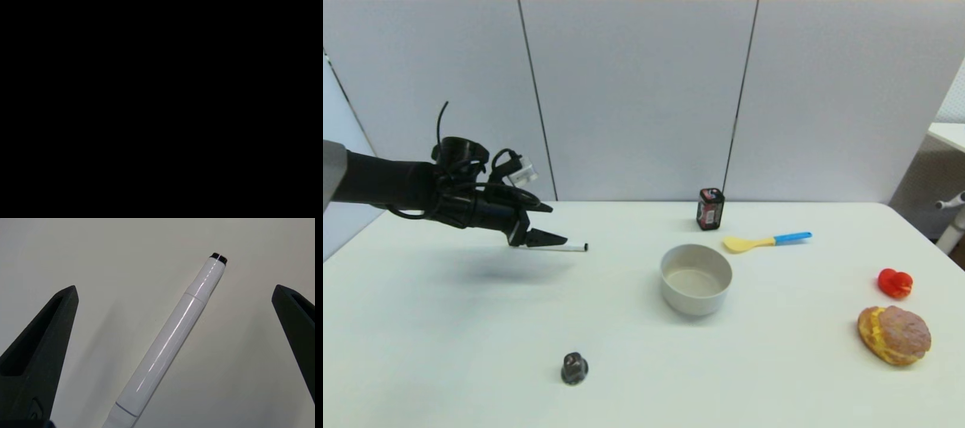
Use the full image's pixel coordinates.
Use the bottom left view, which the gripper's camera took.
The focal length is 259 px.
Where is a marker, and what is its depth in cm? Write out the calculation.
Position in the image: (175, 334)
Edge pixels: (151, 344), (174, 358)
Span in pixels = sqrt((174 - 151)**2 + (358 - 344)**2) = 27 px
Real span ~ 1.8 cm
Depth = focal length * real span / span in pixels = 259 * 1.8 / 27 = 17.3 cm
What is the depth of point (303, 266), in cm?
18.9
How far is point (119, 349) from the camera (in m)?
0.179
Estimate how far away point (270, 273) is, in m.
0.189
